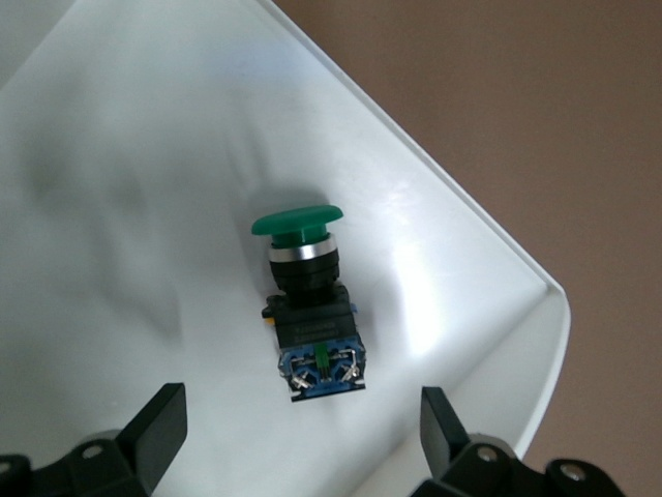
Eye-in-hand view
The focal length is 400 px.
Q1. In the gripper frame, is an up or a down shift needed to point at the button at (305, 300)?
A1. Move up.

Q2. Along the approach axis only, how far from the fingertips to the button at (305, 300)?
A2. That'd be 1.2 centimetres.

